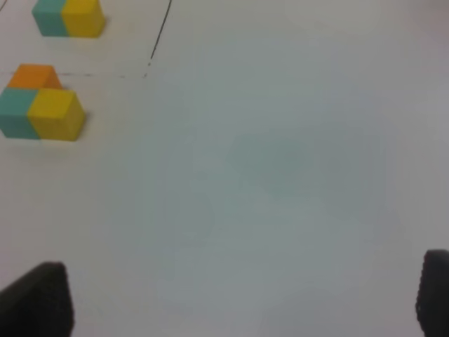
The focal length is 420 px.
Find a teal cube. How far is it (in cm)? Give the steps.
Position in the image: (16, 101)
Edge pixels: (19, 89), (19, 137)
Span in pixels = 137 - 89 = 48 px
Actual span ~ 5.2 cm
Distance from the camera = focal length * actual span / span in pixels = 420 * 5.2 / 48 = 45.5 cm
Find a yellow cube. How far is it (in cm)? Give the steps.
Position in the image: (57, 116)
Edge pixels: (27, 112), (84, 116)
Span in pixels = sqrt((84 - 27)**2 + (116 - 112)**2) = 57 px
Actual span ~ 6.0 cm
Distance from the camera = focal length * actual span / span in pixels = 420 * 6.0 / 57 = 44.2 cm
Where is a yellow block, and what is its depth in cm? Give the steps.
Position in the image: (83, 17)
Edge pixels: (62, 18), (104, 18)
Span in pixels = 104 - 62 = 42 px
Actual span ~ 5.8 cm
Distance from the camera = focal length * actual span / span in pixels = 420 * 5.8 / 42 = 58.0 cm
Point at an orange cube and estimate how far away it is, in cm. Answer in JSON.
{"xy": [30, 76], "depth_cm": 46.9}
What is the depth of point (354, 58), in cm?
54.7
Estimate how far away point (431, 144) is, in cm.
45.4
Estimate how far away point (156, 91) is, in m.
0.516
